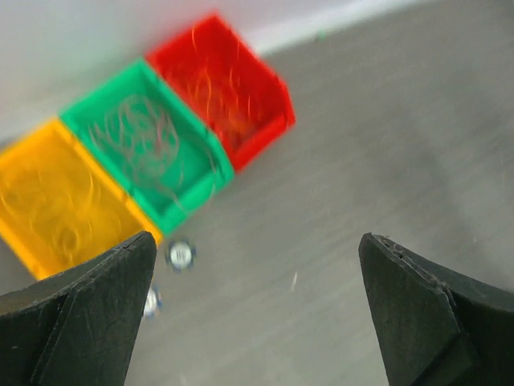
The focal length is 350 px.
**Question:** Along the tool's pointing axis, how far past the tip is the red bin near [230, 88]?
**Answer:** 370 mm

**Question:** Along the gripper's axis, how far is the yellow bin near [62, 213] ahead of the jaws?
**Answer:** 180 mm

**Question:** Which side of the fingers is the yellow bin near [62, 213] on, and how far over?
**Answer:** 257 mm to the left

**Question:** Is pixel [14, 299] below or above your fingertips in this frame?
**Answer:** Below

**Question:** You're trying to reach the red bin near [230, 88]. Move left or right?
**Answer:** Left

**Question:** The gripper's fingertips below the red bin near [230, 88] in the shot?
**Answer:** Yes

